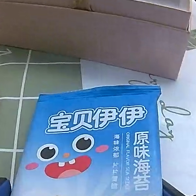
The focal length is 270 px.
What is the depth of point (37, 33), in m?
0.25
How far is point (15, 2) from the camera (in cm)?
22.9
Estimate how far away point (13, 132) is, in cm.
19.2
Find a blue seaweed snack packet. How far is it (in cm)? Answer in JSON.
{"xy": [94, 163], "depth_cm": 13.6}
